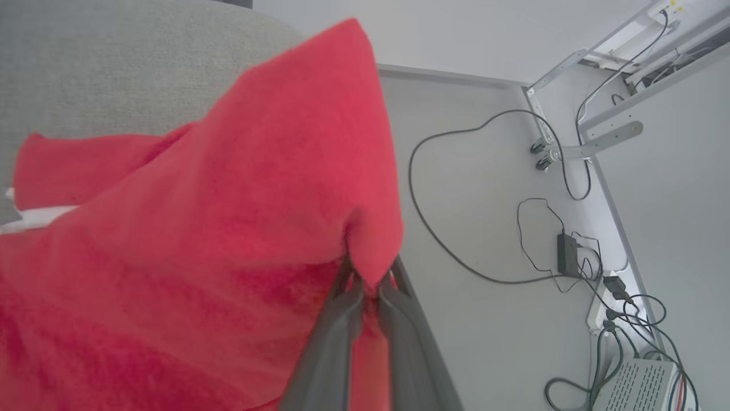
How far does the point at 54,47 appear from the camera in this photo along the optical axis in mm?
192
